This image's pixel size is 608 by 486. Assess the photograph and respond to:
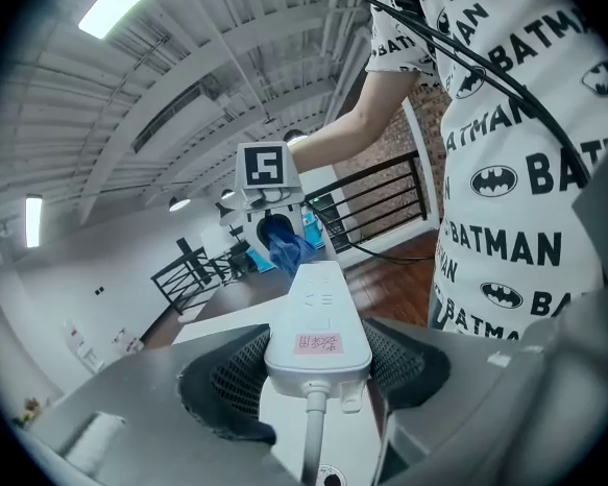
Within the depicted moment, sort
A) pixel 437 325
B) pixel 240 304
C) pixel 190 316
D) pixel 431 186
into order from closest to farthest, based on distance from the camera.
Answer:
pixel 437 325 < pixel 240 304 < pixel 431 186 < pixel 190 316

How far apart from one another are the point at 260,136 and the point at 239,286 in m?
4.535

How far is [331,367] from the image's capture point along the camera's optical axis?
0.061m

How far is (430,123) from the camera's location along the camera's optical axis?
104.5cm

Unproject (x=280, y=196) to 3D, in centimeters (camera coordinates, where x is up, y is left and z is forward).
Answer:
(6.8, 3.5, 22.2)

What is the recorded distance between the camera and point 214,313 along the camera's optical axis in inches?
26.55

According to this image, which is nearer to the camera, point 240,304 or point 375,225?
point 240,304

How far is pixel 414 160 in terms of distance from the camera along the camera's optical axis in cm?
147.9

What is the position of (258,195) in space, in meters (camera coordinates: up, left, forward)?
(0.064, 0.063, 0.205)

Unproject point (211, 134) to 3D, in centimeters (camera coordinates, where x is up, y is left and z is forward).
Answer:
(226.9, 197.6, 263.5)

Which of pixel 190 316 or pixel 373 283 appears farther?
pixel 190 316

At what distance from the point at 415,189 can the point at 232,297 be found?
2.112 metres

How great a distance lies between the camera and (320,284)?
134 millimetres

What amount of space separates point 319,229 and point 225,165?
16.118ft

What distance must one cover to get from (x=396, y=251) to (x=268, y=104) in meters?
3.438

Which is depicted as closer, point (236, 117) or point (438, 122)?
point (438, 122)

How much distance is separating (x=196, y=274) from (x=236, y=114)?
3.242m

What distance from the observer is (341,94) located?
8.045 feet

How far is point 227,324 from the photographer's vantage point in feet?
1.804

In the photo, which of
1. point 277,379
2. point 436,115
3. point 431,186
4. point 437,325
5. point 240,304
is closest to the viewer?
point 277,379

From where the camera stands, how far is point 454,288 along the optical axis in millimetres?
134

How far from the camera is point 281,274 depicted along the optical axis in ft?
2.442

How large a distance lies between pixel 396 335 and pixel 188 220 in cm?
555.8
